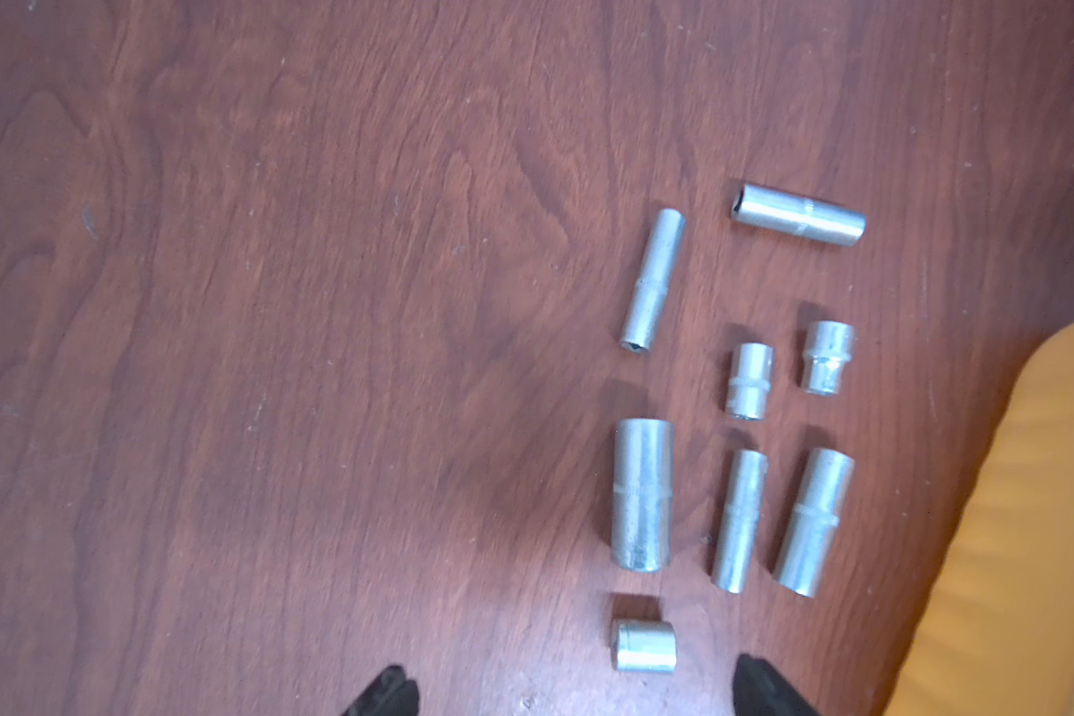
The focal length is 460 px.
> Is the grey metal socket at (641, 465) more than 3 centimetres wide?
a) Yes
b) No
b
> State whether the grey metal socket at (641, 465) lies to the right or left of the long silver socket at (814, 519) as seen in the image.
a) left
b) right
a
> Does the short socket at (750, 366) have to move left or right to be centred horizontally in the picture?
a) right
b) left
b
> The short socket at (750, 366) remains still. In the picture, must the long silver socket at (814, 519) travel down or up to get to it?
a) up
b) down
a
